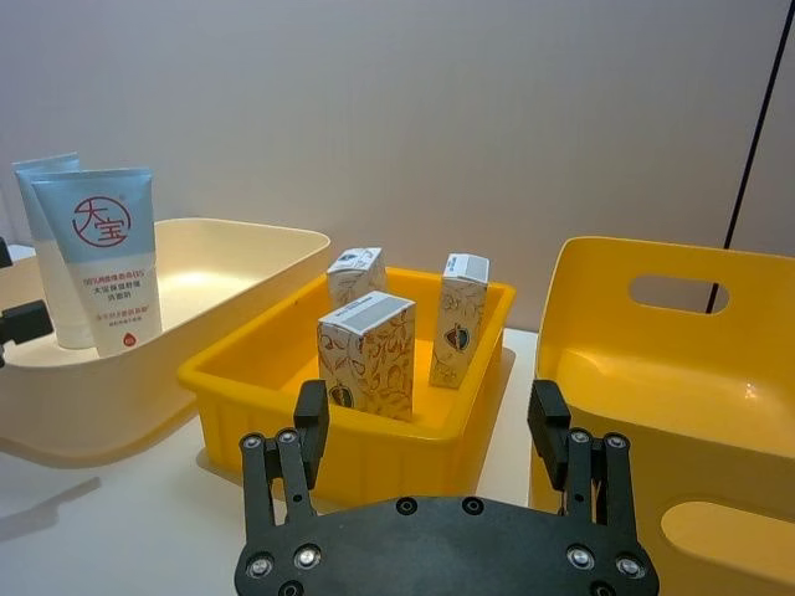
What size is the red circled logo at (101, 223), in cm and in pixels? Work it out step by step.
Real size ≈ 3.7 cm
Edges: (101, 196), (101, 246)
Size in the image = 246 − 196 = 50 px
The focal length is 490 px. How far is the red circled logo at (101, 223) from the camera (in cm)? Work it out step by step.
Depth = focal length × real size ÷ size in the image = 490 × 3.7 ÷ 50 = 36.3 cm
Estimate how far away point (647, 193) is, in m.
0.441
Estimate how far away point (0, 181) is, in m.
0.748
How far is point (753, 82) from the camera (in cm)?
38.6
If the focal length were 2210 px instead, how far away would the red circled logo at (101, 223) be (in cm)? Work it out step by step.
Depth = focal length × real size ÷ size in the image = 2210 × 3.7 ÷ 50 = 163.5 cm
